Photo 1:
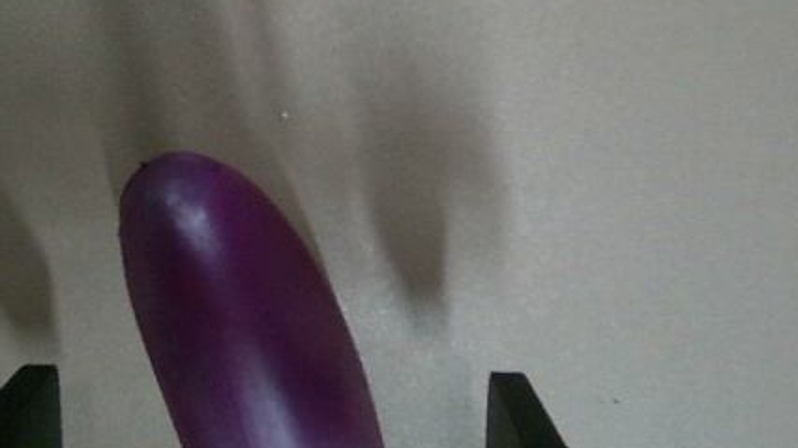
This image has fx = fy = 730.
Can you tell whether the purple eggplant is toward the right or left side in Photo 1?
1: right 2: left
2: left
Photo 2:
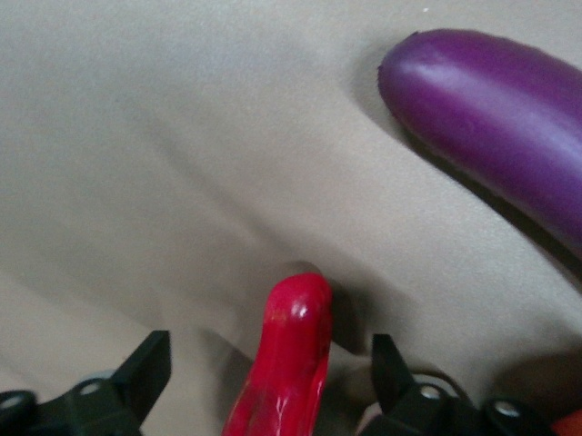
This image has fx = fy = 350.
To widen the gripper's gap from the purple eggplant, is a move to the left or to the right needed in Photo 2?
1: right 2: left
2: left
